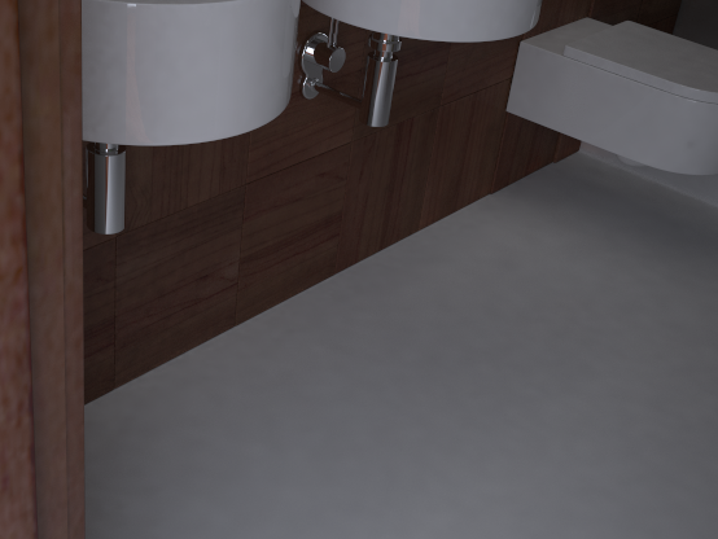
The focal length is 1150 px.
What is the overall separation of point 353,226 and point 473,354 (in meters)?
0.40

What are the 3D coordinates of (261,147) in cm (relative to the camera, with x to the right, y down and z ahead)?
(-18, -22, 213)

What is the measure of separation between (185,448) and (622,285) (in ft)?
3.84

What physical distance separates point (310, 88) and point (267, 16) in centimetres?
81

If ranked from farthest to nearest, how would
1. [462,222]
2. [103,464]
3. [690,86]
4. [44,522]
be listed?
[462,222], [690,86], [103,464], [44,522]

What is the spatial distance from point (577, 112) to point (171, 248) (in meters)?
1.14

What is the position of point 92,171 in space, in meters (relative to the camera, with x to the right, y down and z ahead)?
(-0.37, -0.13, 1.58)

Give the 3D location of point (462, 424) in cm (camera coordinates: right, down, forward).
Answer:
(19, 29, 212)

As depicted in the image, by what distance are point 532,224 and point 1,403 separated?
7.04 feet

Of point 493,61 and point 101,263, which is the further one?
point 493,61

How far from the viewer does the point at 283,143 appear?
218 centimetres

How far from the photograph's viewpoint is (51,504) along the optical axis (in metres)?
0.98

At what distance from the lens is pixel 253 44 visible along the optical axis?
4.41 feet

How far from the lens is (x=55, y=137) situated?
817 millimetres

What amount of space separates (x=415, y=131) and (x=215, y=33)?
128 centimetres

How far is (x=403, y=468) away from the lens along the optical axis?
1985 mm

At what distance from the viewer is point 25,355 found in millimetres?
838

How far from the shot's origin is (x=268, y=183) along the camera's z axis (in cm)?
219

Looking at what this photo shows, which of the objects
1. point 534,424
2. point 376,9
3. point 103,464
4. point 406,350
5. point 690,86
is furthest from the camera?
point 690,86

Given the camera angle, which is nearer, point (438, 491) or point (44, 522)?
point (44, 522)

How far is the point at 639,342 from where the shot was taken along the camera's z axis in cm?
244

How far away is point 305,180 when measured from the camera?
2.29m

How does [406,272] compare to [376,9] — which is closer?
[376,9]
